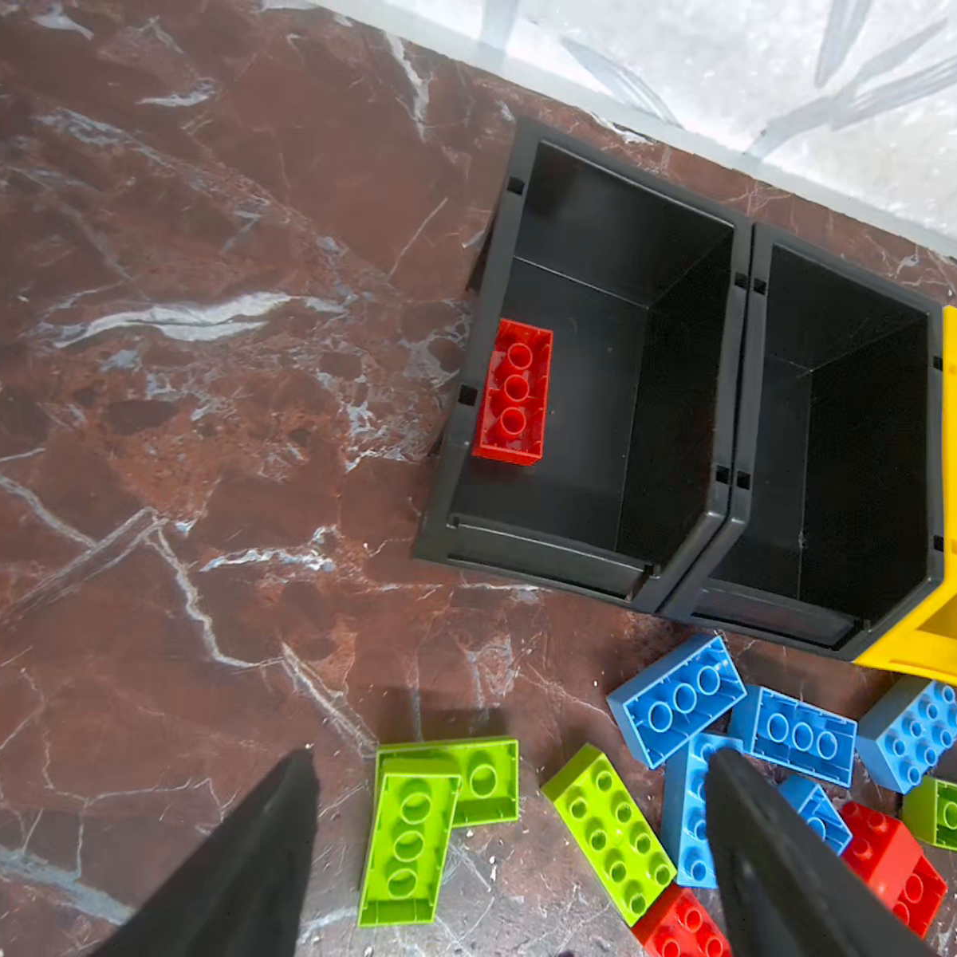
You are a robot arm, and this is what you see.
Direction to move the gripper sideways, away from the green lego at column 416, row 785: right.
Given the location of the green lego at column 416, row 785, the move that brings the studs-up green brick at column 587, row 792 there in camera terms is 2.9 inches left, 0.7 inches up and 1.1 inches back.
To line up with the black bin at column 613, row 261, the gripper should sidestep right.
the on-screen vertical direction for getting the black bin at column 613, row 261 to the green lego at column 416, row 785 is down
